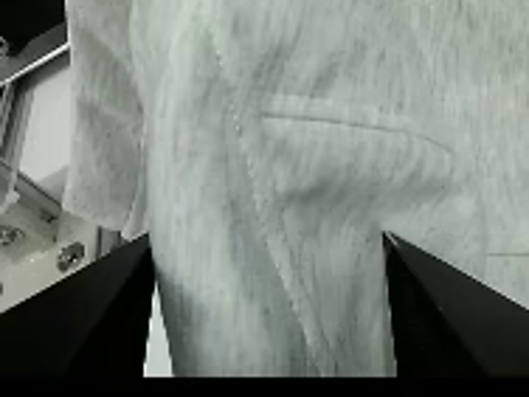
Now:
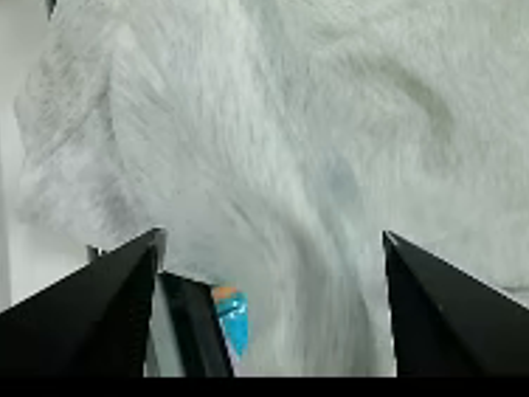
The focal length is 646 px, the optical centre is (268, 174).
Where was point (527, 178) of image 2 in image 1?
out of view
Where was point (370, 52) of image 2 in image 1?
out of view
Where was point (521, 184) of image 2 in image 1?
out of view
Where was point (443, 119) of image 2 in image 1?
out of view
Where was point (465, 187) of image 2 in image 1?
out of view
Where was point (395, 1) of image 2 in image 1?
out of view
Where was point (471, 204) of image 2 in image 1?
out of view
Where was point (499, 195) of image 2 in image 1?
out of view
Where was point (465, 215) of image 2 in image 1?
out of view
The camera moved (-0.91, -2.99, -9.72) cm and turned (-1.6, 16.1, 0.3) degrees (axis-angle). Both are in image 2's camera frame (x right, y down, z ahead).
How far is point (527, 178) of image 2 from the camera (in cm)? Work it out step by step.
Match in image 1: out of view, so can't triangulate
Depth ~ 38.0 cm
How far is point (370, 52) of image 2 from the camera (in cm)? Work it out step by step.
Match in image 1: out of view, so can't triangulate
Depth ~ 43.2 cm
